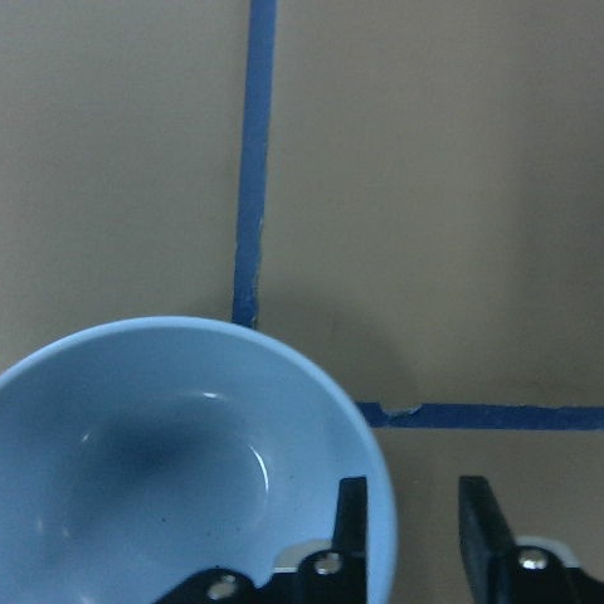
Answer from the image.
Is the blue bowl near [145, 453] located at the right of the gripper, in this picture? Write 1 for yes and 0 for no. 0
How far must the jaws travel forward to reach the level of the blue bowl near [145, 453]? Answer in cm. 6.7 cm.
